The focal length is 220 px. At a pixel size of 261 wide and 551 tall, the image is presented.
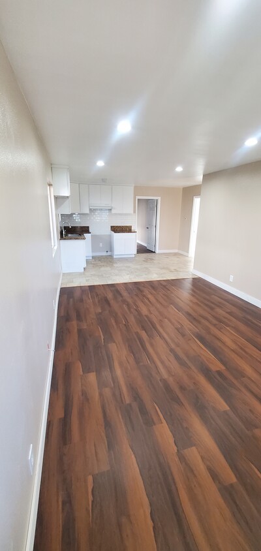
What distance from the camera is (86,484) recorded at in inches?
50.2

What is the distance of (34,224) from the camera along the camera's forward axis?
168 cm

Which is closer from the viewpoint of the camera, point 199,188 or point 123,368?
point 123,368

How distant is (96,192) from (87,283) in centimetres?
330

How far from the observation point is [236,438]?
1.55 meters

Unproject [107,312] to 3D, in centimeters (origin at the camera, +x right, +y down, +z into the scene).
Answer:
(-35, 58, 347)

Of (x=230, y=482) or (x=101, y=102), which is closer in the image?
(x=230, y=482)

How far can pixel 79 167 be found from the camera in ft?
14.3

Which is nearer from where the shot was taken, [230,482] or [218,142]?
[230,482]

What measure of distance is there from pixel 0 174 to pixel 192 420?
1976 mm

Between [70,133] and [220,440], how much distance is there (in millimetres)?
3120

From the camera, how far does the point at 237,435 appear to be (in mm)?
1573

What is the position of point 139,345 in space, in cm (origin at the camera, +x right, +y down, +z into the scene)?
(11, 83, 261)

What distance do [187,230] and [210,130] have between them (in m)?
5.50

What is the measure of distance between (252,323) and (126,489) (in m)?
2.71

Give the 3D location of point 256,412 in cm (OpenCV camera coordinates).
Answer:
(100, 110, 176)

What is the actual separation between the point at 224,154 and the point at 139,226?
7.05 m

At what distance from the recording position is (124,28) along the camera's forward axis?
1012mm

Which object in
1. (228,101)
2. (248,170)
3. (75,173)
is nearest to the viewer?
(228,101)

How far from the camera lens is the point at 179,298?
13.4 feet

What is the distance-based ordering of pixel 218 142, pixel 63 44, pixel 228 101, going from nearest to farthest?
pixel 63 44
pixel 228 101
pixel 218 142

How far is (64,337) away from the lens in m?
2.77

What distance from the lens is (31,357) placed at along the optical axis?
133 centimetres
